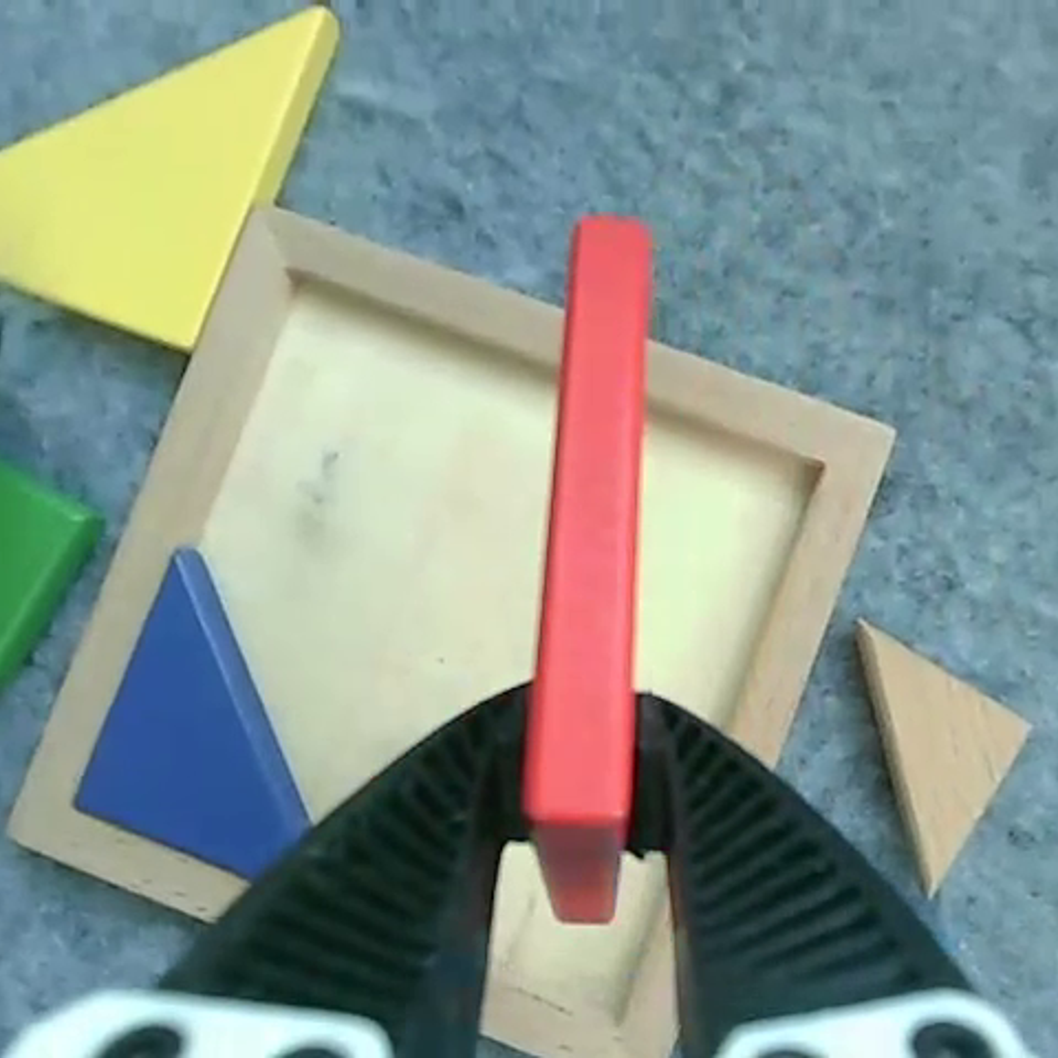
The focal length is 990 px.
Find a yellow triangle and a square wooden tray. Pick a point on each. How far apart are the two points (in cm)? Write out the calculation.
Yellow triangle: at (111, 214), depth: about 17.8 cm
Square wooden tray: at (355, 452), depth: about 18.0 cm
Difference in the image plane: about 6.0 cm
Depth difference = 18.0 - 17.8 = 0.2 cm
Total distance = sqrt(difference in the image plane^2 + depth difference^2) = sqrt(6.0^2 + 0.2^2) = 6.0 cm
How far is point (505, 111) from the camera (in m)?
0.186
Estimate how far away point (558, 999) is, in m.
0.168
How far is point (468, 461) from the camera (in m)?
0.179
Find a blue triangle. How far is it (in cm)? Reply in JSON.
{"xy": [188, 770], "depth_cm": 16.8}
